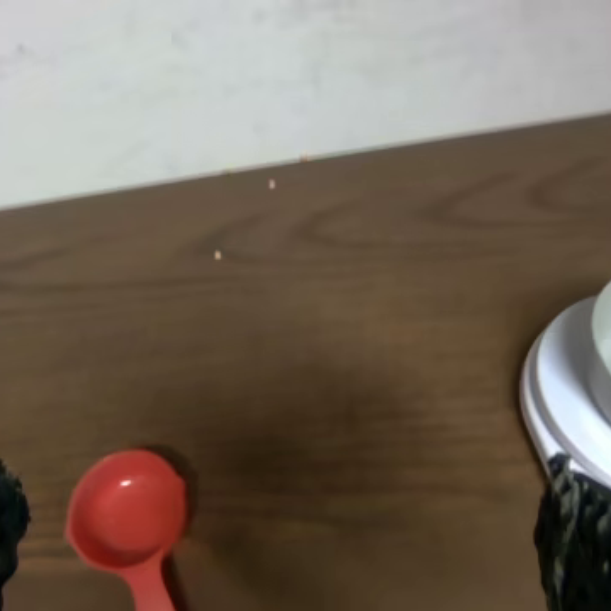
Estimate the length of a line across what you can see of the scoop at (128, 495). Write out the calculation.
Physical size ~ 6.6 cm
Endpoints: (118, 576), (135, 450)
Apparent size = sqrt((135 - 118)**2 + (576 - 450)**2) = 127 px
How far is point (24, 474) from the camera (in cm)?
35.1
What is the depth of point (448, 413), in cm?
35.2
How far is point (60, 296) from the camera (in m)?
0.450
